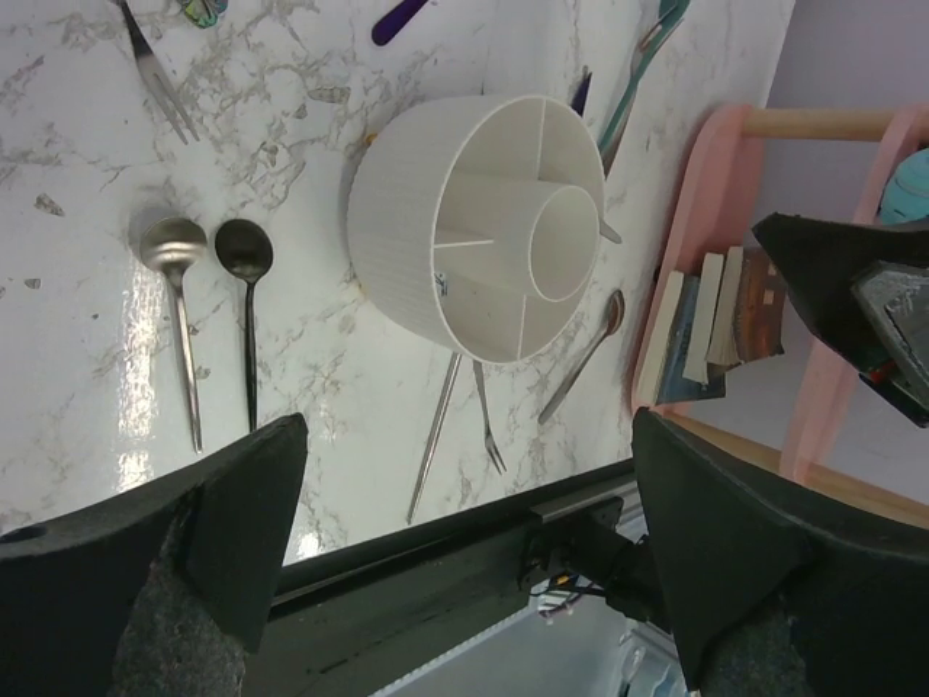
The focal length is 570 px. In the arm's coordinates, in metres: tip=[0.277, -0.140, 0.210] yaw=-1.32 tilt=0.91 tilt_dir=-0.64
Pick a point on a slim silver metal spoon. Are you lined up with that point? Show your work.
Slim silver metal spoon: at (172, 246)
Going straight down, the gripper lands at: (184, 290)
Offset right in the picture ≈ -0.005 m
Offset up in the picture ≈ 0.025 m
Picture right, in the arm's axes = (cos(yaw), sin(yaw)) = (cos(-1.32), sin(-1.32)) = (0.248, -0.969)
Picture up, in the arm's axes = (-sin(yaw), cos(yaw)) = (0.969, 0.248)
Move = offset right × picture right + offset up × picture up = -0.005 × (0.248, -0.969) + 0.025 × (0.969, 0.248) = (0.023, 0.011) m
Goal = tip + move = (0.277, -0.140) + (0.023, 0.011) = (0.300, -0.129) m
Length of the move = √(0.023² + 0.011²) = 0.025 m
Lined up (within 0.02 m)? 0.025 ≥ 0.02, so no
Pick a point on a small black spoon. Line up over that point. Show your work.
Small black spoon: at (243, 246)
Going straight down, the gripper lands at: (184, 290)
Offset right in the picture ≈ 0.032 m
Offset up in the picture ≈ 0.019 m
Picture right, in the arm's axes = (cos(yaw), sin(yaw)) = (cos(-1.32), sin(-1.32)) = (0.248, -0.969)
Picture up, in the arm's axes = (-sin(yaw), cos(yaw)) = (0.969, 0.248)
Move = offset right × picture right + offset up × picture up = 0.032 × (0.248, -0.969) + 0.019 × (0.969, 0.248) = (0.026, -0.026) m
Goal = tip + move = (0.277, -0.140) + (0.026, -0.026) = (0.303, -0.166) m
Length of the move = √(0.026² + (-0.026)²) = 0.037 m
Lined up before the move (within 0.02 m)? 0.037 ≥ 0.02, so no
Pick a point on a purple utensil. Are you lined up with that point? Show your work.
Purple utensil: at (395, 21)
Going straight down, the gripper lands at: (184, 290)
Offset right in the picture ≈ 0.139 m
Offset up in the picture ≈ 0.135 m
Picture right, in the arm's axes = (cos(yaw), sin(yaw)) = (cos(-1.32), sin(-1.32)) = (0.248, -0.969)
Picture up, in the arm's axes = (-sin(yaw), cos(yaw)) = (0.969, 0.248)
Move = offset right × picture right + offset up × picture up = 0.139 × (0.248, -0.969) + 0.135 × (0.969, 0.248) = (0.165, -0.101) m
Goal = tip + move = (0.277, -0.140) + (0.165, -0.101) = (0.442, -0.241) m
Length of the move = √(0.165² + (-0.101)²) = 0.193 m
Lined up (within 0.02 m)? 0.193 ≥ 0.02, so no
